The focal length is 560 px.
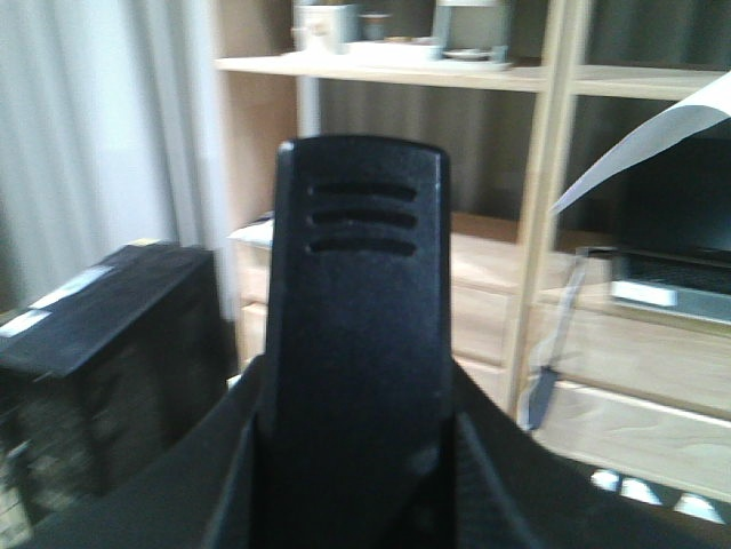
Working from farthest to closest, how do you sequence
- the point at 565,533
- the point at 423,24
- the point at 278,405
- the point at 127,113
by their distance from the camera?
1. the point at 127,113
2. the point at 423,24
3. the point at 278,405
4. the point at 565,533

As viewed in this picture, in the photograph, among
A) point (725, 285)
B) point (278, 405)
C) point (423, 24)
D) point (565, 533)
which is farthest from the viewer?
point (423, 24)

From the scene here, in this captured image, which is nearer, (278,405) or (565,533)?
(565,533)

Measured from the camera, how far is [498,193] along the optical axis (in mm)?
1290

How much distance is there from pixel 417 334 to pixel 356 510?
0.027m

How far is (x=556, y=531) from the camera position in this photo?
60mm

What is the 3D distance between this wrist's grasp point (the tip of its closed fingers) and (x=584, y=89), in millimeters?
784

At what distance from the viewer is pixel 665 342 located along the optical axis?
0.876m

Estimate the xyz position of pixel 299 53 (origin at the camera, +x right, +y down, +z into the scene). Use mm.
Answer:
(-94, -363, 1042)

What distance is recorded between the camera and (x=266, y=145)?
117.3cm

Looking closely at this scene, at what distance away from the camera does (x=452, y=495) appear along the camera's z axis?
0.071 m

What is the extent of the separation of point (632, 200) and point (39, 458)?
126.8 cm

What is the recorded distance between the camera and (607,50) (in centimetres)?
108.4

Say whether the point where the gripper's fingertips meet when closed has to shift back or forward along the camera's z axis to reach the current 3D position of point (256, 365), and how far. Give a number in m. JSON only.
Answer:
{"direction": "back", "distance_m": 0.020}

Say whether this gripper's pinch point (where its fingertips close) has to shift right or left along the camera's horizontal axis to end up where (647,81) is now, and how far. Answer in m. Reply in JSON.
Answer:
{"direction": "right", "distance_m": 0.411}

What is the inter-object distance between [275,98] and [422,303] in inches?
44.54

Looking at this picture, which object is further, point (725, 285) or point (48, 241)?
point (48, 241)

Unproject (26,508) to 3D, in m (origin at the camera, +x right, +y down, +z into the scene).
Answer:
(-0.709, 0.567, 1.238)

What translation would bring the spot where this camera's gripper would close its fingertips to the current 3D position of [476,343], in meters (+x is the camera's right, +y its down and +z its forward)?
(0.227, 0.140, 0.896)

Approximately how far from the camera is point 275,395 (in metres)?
0.087

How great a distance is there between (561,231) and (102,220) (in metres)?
1.366

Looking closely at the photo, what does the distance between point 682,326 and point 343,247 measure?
36.26 inches

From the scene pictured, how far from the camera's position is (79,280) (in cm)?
131.0

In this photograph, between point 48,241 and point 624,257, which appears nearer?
point 624,257

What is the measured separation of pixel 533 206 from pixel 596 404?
1.209 ft

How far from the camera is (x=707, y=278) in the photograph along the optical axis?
945mm

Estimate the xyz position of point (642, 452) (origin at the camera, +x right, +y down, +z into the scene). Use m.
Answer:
(0.496, 0.344, 0.962)
